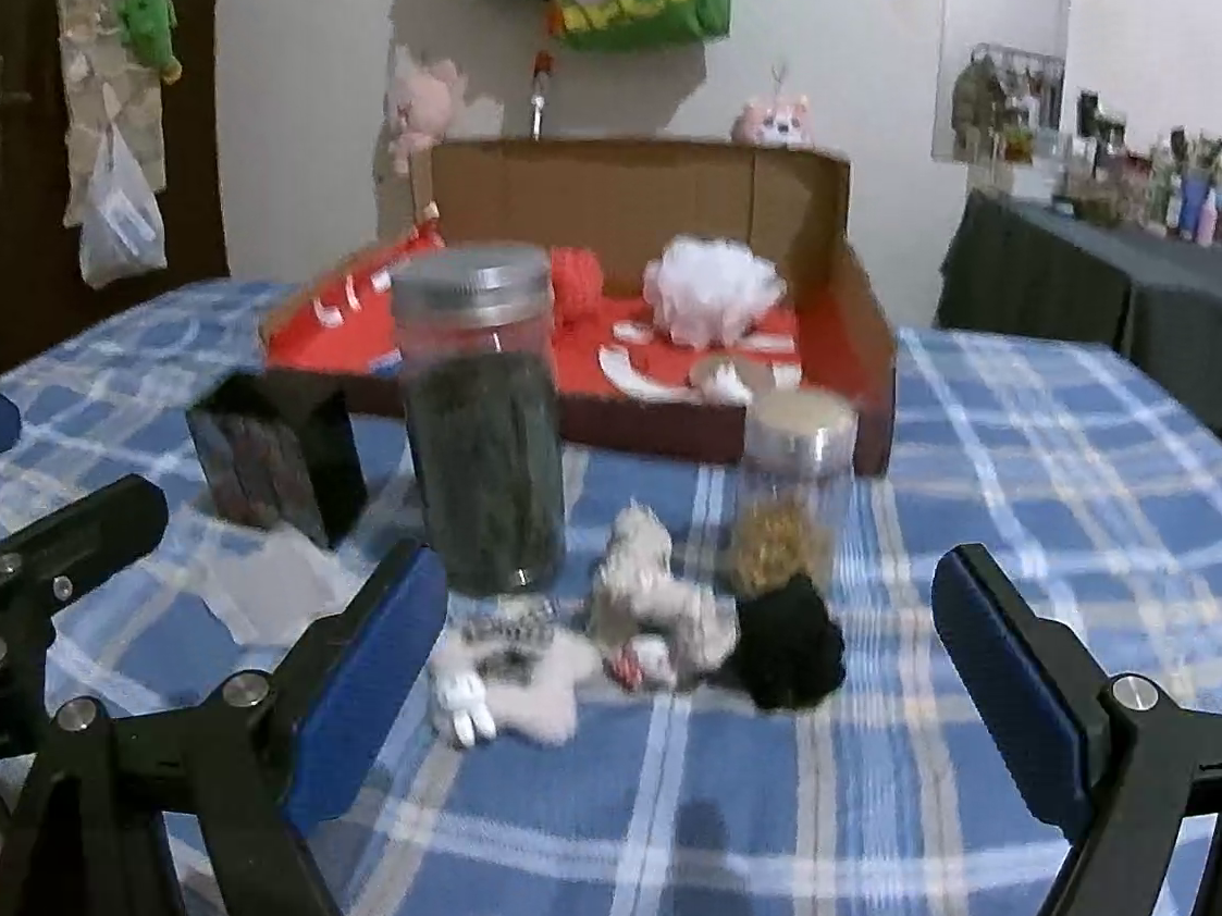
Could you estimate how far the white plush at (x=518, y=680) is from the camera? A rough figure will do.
roughly 8 inches

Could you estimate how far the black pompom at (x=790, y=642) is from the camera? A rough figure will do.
roughly 8 inches

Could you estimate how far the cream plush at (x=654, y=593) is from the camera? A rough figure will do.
roughly 8 inches

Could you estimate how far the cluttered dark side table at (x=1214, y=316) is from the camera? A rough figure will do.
roughly 27 inches

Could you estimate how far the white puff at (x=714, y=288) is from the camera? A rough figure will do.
roughly 19 inches

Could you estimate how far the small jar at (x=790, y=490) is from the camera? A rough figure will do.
roughly 9 inches

